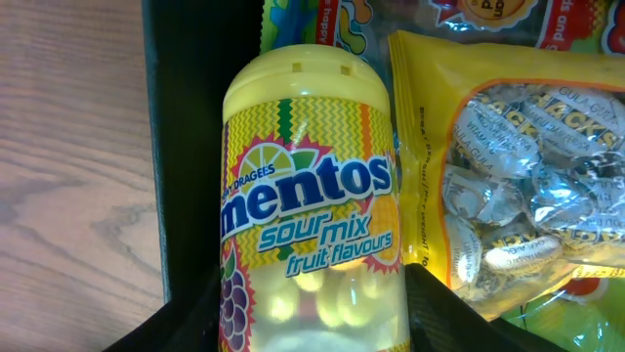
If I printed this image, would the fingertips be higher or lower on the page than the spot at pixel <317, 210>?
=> lower
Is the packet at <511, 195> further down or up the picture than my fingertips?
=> up
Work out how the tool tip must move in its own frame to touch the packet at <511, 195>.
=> 5.6 cm right, then 2.9 cm up, then 0.6 cm forward
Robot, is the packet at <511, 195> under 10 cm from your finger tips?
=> yes
